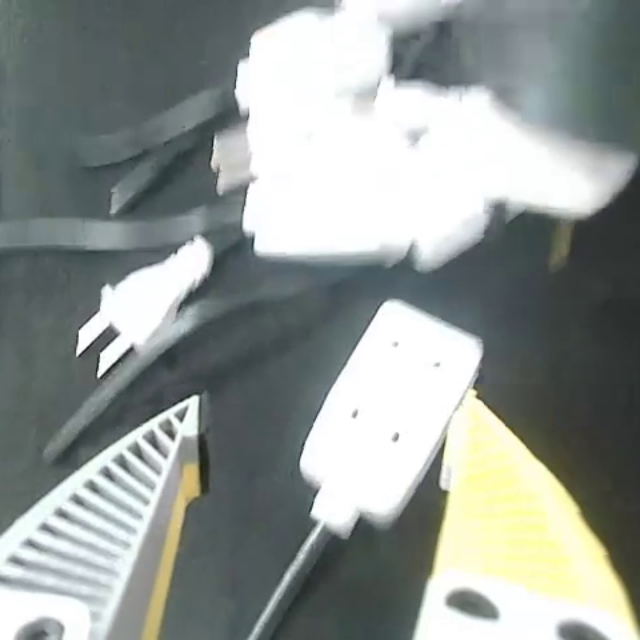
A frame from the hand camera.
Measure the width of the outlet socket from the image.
~3.2 centimeters.

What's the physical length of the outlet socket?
~6.5 centimeters.

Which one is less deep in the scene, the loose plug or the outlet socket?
The outlet socket.

